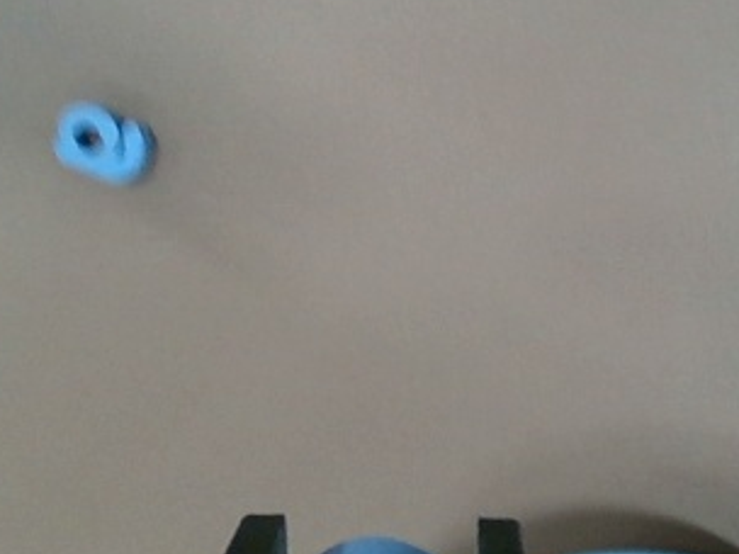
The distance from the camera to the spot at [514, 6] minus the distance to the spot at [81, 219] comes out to -5.3 cm.
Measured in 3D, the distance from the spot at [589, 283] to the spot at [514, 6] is 10.3 cm.
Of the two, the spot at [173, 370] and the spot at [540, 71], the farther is the spot at [173, 370].
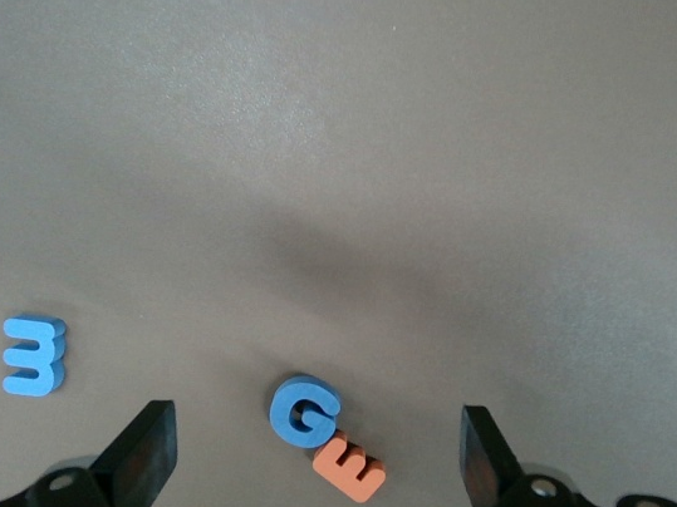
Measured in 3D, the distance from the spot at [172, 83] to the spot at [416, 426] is 19.2 cm.
